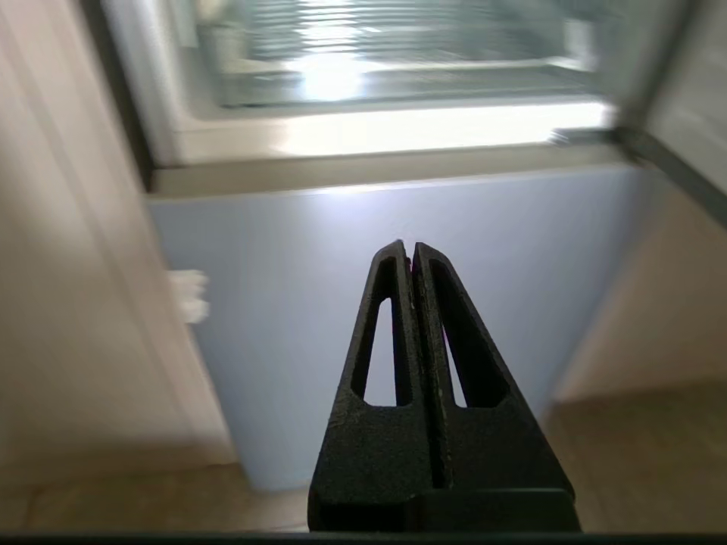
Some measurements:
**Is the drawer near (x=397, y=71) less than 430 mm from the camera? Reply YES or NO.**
NO

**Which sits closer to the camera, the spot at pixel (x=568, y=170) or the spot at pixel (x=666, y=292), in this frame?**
The spot at pixel (x=568, y=170)

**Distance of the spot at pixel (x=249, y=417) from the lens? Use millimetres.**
860 mm

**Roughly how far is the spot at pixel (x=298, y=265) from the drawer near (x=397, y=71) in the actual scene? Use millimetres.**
264 mm

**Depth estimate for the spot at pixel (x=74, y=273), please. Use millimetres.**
680 mm

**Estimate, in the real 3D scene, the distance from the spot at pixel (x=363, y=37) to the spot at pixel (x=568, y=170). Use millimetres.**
286 mm

